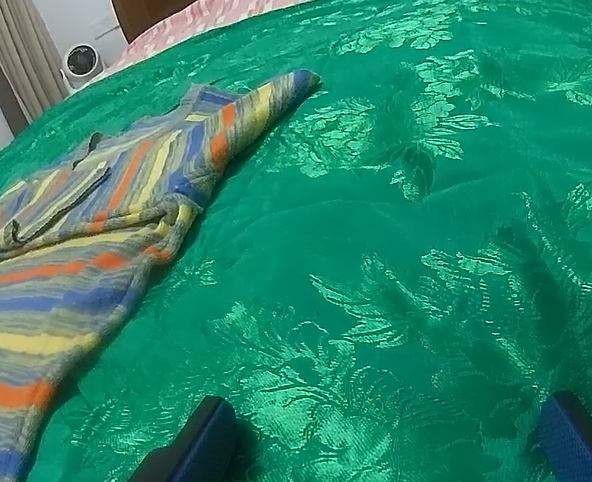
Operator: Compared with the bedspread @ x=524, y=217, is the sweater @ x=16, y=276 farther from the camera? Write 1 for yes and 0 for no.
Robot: 1
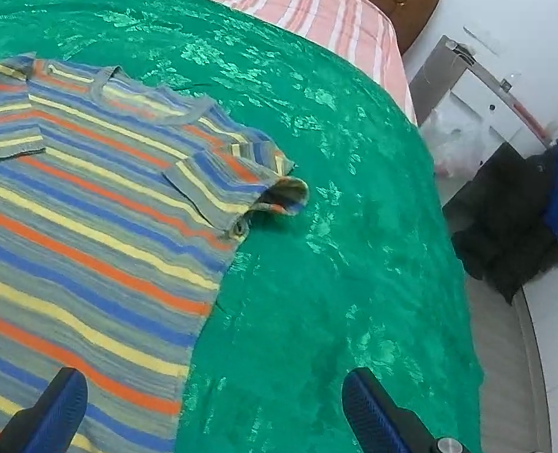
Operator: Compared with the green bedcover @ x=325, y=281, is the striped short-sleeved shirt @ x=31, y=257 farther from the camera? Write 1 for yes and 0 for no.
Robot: 0
